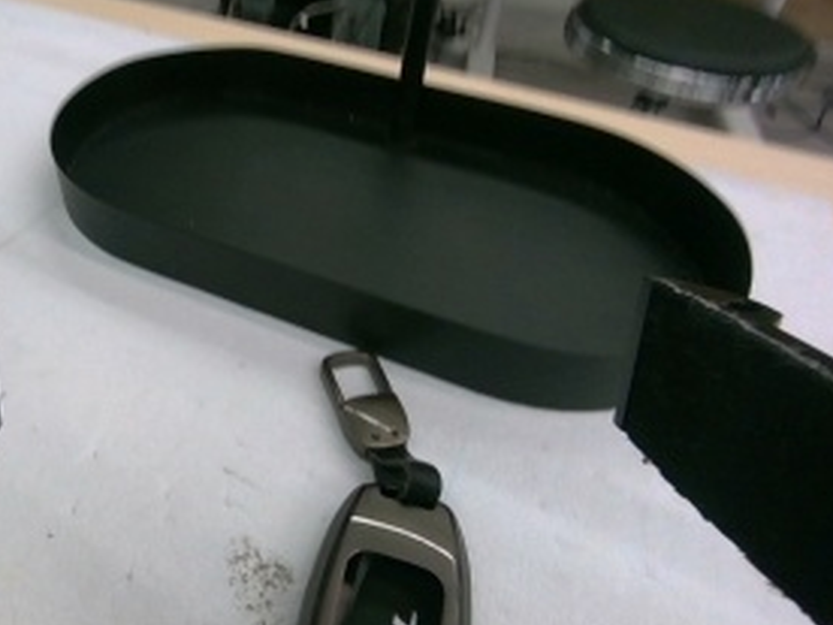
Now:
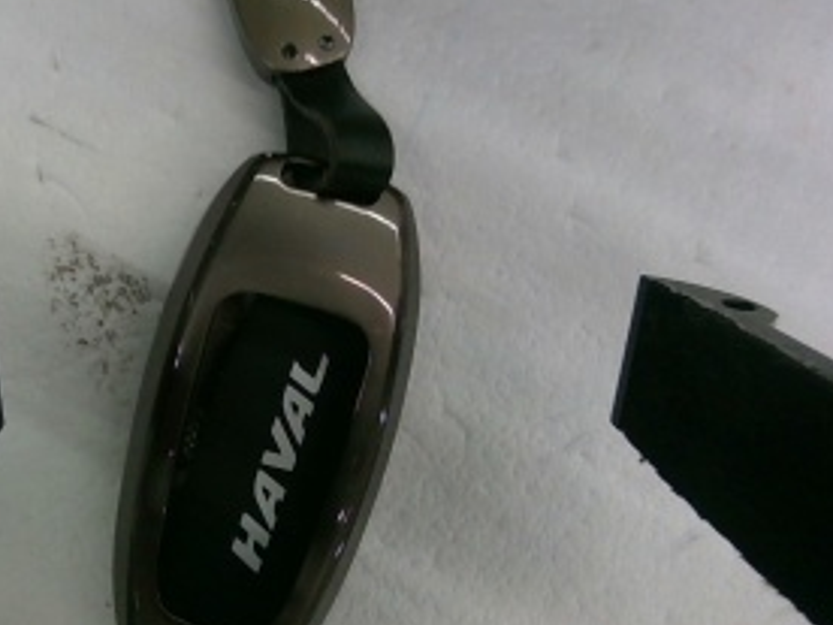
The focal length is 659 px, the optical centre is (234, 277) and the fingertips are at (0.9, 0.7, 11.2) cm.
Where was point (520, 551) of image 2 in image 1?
out of view
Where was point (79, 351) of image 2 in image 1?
[247, 614]
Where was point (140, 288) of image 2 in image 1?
[288, 573]
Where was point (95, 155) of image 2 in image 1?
[261, 492]
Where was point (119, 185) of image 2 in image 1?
[275, 509]
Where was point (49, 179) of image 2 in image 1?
[233, 504]
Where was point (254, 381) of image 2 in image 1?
out of view
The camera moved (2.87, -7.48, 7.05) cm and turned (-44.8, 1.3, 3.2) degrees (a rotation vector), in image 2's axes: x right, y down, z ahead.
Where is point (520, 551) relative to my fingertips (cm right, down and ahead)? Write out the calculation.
Match in image 1: out of view, so can't triangulate
Depth by eye ≈ 12.0 cm
Right of the camera = (x − centre x) × depth / focal length = (520 − 234) × 12.0 / 659 = 5.2 cm
Down from the camera = (y − centre y) × depth / focal length = (551 − 277) × 12.0 / 659 = 5.0 cm
From the fingertips = (right, down, depth) − fingertips = (5.2, 5.0, 12.0) − (0.9, 0.7, 11.2) = (4.3, 4.3, 0.8) cm
Would the fingertips close on that exact spot? no
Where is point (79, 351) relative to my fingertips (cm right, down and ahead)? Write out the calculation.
Match in image 1: (247, 614)
Lens distortion: small
With the camera's turn undone = (247, 614) rotated by (44.8, -1.3, -3.2) degrees = (234, 66)
Parallax in y = 66 − 351 = -285 px
Pixels from centre = 66 − 277 = -211 px
Depth = (focal length × move down − pixels from centre × move ahead) / parallax = (659 × (-7.48) − (-211) × 7.05) / (-285) = (-4929.32 − (-1487.55)) / (-285) = -3441.77 / (-285) = 12.1 cm
Right of the camera = (x − centre x) × depth / focal length = (79 − 234) × 12.1 / 659 = -2.8 cm
Down from the camera = (y − centre y) × depth / focal length = (351 − 277) × 12.1 / 659 = 1.4 cm
From the fingertips = (right, down, depth) − fingertips = (-2.8, 1.4, 12.1) − (0.9, 0.7, 11.2) = (-3.7, 0.7, 0.9) cm
Would the fingertips close on that exact spot? maybe
